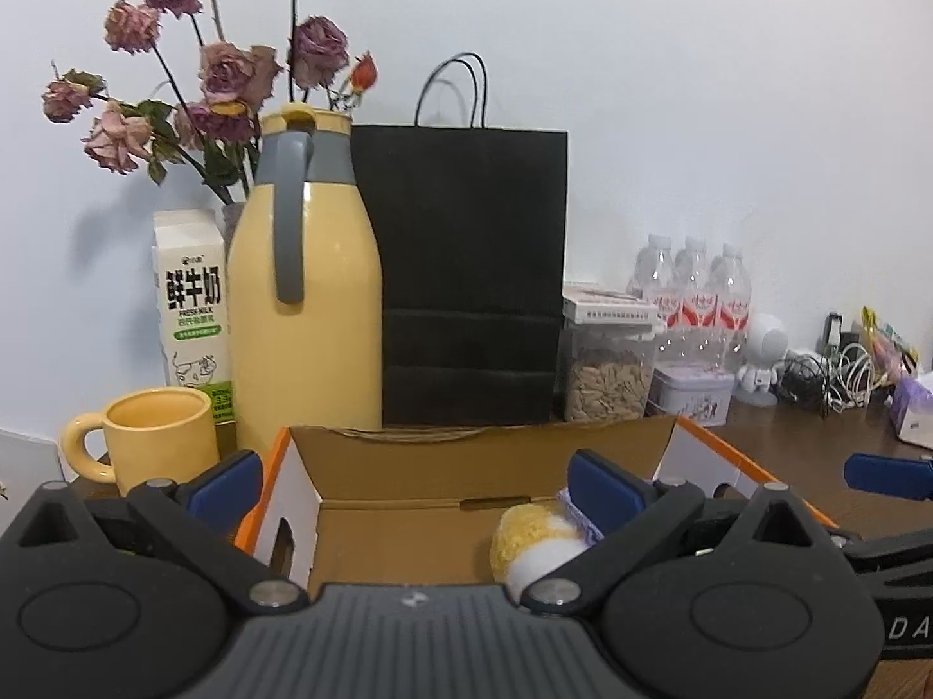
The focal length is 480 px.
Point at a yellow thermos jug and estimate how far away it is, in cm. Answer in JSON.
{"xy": [304, 305], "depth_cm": 35.7}
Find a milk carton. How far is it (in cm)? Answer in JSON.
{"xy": [191, 305], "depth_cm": 44.9}
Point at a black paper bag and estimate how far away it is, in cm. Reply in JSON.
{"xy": [471, 273], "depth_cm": 50.0}
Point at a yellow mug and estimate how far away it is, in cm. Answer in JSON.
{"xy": [153, 443], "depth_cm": 30.5}
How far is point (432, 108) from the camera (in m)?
0.56
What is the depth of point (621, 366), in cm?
49.8
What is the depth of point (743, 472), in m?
0.28
